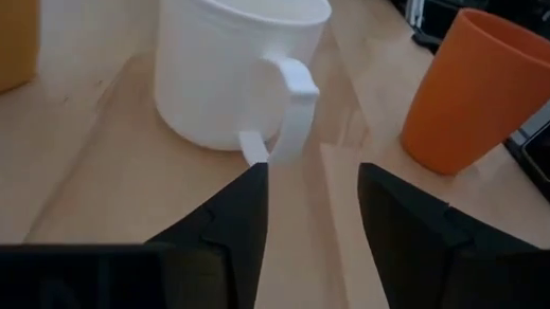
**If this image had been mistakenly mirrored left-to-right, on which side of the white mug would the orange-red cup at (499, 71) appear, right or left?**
left

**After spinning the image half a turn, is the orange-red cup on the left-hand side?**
yes

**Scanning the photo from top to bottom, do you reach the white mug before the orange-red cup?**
yes

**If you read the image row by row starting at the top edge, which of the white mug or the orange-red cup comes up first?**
the white mug

